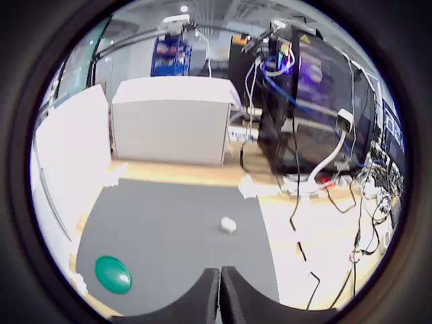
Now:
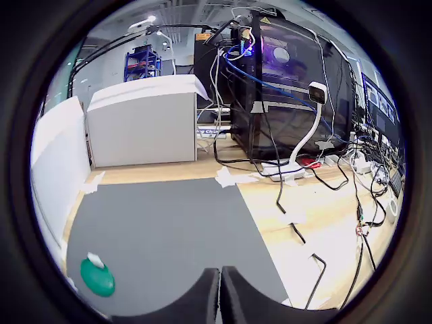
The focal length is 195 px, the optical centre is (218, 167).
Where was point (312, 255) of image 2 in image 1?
[310, 273]
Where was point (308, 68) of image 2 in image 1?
[337, 91]
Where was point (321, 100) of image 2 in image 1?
[346, 129]
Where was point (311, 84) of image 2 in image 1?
[340, 113]
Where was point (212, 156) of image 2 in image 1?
[237, 162]
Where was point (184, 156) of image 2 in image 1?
[210, 159]
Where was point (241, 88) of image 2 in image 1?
[274, 101]
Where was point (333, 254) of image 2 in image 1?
[326, 273]
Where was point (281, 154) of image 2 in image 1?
[301, 170]
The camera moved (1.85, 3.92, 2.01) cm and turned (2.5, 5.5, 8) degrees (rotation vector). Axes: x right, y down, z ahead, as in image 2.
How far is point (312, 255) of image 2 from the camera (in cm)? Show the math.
Match in image 1: (310, 273)
Lens distortion: too large to triangulate
Depth by eye ≈ 23.2 cm
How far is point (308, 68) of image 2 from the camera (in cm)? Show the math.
Match in image 1: (337, 91)
Lens distortion: too large to triangulate
Depth by eye ≈ 41.2 cm
